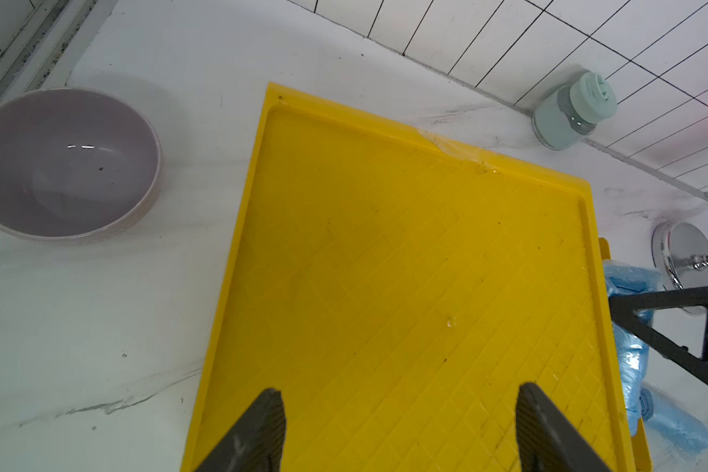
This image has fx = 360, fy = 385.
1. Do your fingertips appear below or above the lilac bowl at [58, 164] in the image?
below
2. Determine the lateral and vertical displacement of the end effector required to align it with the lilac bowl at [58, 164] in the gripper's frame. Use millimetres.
left 278 mm; down 23 mm
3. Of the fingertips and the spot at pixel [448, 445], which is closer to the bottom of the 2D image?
the spot at pixel [448, 445]
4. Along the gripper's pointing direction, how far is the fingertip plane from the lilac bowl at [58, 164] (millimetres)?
approx. 214 mm
